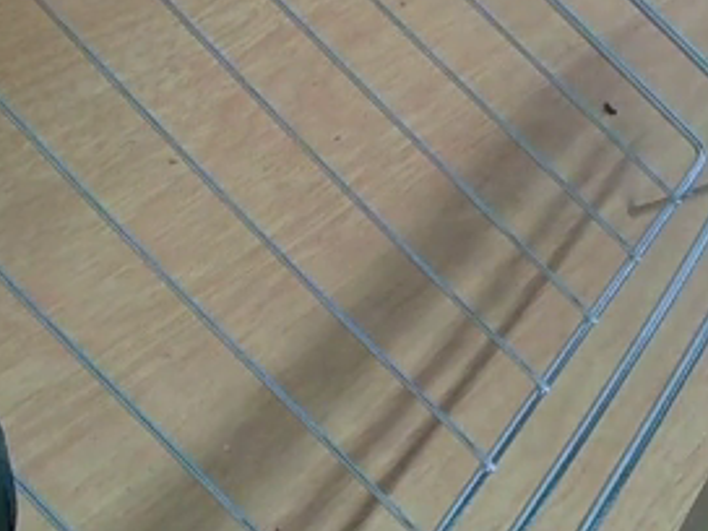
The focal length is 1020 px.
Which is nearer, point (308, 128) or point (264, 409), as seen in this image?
point (264, 409)

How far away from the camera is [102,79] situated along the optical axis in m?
0.311

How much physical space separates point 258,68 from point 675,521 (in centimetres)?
19.9

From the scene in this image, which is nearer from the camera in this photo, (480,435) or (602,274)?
(480,435)

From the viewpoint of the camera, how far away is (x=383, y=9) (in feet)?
1.177

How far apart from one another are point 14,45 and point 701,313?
252mm

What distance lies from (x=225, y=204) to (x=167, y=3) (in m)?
0.072

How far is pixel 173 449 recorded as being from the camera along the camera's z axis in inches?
11.06

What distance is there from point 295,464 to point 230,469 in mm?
19

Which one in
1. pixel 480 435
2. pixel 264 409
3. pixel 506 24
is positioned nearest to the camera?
pixel 264 409

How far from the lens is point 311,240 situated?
12.63 inches

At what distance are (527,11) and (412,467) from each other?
18.3 centimetres

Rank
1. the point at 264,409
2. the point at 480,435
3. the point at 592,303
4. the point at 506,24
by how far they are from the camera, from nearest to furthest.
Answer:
the point at 264,409, the point at 480,435, the point at 592,303, the point at 506,24

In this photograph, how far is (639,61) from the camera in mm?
403

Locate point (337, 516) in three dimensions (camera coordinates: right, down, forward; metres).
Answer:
(-0.005, 0.069, 0.296)

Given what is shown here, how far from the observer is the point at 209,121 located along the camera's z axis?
1.050 ft

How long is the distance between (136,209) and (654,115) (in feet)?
0.688

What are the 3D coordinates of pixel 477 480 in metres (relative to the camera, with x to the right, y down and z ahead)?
(0.037, 0.062, 0.311)

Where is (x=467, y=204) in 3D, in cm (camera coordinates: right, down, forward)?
(3.9, -2.1, 34.8)

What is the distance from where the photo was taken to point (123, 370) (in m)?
0.286

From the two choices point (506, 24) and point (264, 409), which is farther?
point (506, 24)

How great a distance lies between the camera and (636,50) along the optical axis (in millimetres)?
404

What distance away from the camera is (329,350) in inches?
12.25
